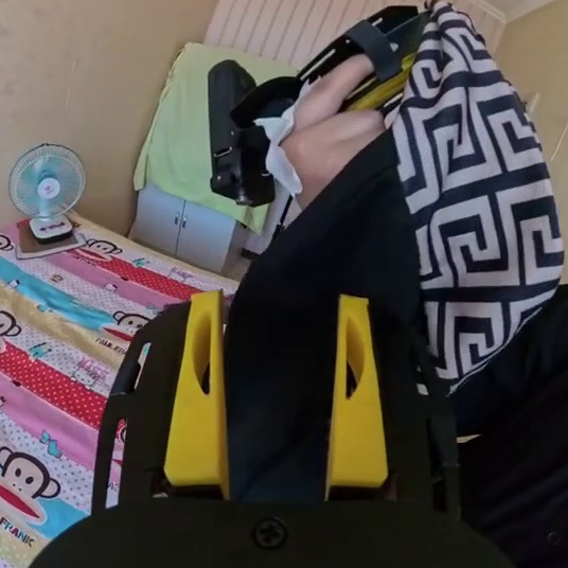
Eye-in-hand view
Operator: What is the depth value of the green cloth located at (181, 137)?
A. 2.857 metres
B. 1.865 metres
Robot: B. 1.865 metres
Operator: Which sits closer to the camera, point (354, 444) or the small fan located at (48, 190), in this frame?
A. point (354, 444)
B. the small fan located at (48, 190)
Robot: A. point (354, 444)
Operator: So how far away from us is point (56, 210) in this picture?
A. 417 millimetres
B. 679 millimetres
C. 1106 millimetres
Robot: C. 1106 millimetres
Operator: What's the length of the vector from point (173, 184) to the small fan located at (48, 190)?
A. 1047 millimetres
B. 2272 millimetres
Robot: A. 1047 millimetres
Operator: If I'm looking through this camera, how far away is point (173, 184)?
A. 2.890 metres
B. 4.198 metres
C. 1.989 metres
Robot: C. 1.989 metres
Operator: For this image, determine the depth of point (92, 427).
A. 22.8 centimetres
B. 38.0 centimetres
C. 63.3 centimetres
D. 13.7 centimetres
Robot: C. 63.3 centimetres
